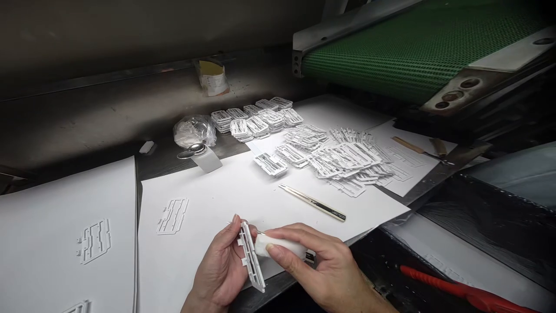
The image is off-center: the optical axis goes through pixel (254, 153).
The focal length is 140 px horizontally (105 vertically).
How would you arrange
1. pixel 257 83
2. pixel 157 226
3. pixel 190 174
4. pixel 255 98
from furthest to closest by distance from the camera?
pixel 255 98 → pixel 257 83 → pixel 190 174 → pixel 157 226

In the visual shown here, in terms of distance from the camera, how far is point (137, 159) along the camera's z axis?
1.418 feet

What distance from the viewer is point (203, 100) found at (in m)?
0.430

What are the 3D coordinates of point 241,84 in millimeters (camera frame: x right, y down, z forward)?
(-41, -302, 447)

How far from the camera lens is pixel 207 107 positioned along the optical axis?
1.518ft

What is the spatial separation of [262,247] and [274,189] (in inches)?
6.52

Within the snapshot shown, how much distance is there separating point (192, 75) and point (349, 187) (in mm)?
527

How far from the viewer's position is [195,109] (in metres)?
0.449

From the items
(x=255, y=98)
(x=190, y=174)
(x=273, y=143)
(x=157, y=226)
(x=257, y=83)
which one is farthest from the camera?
(x=255, y=98)

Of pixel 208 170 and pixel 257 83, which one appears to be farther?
pixel 257 83

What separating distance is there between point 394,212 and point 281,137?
33.5 centimetres

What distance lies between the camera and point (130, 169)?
15.15 inches

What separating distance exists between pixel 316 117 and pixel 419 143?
0.349 m

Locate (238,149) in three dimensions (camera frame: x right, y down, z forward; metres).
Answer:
(-0.050, -0.021, 0.424)

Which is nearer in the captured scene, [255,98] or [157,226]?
[157,226]

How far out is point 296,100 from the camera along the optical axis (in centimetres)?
61.2

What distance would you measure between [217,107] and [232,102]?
5.8cm

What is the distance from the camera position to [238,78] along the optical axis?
425 mm

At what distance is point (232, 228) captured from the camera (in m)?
0.203

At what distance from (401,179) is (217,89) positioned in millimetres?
534

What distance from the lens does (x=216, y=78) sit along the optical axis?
1.109 feet

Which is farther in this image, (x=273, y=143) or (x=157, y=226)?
(x=273, y=143)

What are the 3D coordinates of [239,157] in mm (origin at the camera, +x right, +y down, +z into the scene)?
(-42, 12, 396)
